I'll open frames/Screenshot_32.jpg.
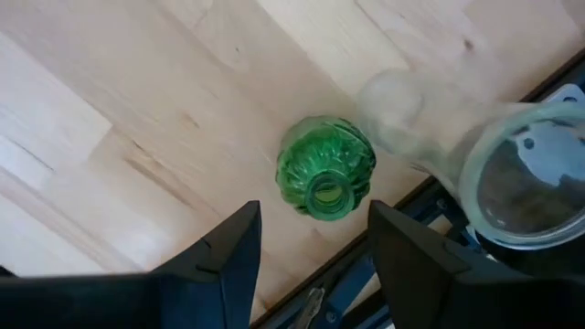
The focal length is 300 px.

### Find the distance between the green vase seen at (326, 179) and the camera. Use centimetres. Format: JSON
{"answer_cm": 16.4}

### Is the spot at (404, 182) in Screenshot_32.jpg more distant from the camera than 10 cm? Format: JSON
{"answer": true}

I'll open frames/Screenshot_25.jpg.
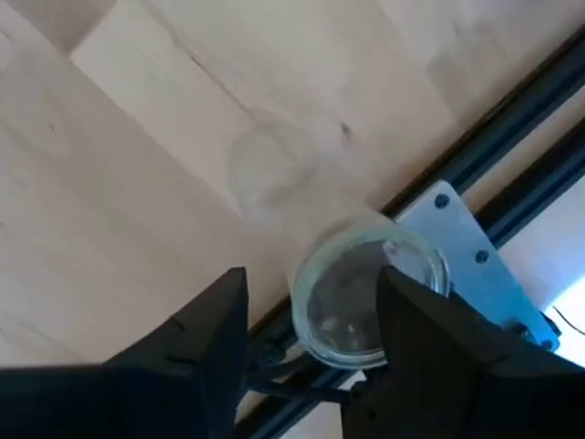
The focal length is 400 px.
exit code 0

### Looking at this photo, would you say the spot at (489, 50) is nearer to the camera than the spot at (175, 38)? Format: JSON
{"answer": false}

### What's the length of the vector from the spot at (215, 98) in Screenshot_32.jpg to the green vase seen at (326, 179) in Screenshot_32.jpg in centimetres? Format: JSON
{"answer_cm": 10.9}

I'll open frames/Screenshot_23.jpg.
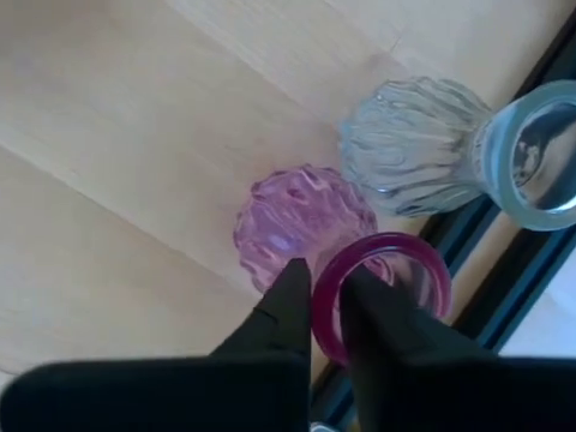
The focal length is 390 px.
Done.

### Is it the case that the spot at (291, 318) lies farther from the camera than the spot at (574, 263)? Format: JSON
{"answer": false}

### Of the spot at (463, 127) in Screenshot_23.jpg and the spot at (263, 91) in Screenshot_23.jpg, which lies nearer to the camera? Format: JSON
{"answer": "spot at (463, 127) in Screenshot_23.jpg"}

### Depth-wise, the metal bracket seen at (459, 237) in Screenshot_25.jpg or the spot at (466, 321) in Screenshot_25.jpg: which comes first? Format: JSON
{"answer": "spot at (466, 321) in Screenshot_25.jpg"}

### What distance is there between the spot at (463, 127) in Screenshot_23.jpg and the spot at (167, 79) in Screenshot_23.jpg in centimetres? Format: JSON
{"answer_cm": 12.7}

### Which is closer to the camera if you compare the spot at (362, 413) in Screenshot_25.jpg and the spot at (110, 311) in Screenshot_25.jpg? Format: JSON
{"answer": "spot at (362, 413) in Screenshot_25.jpg"}

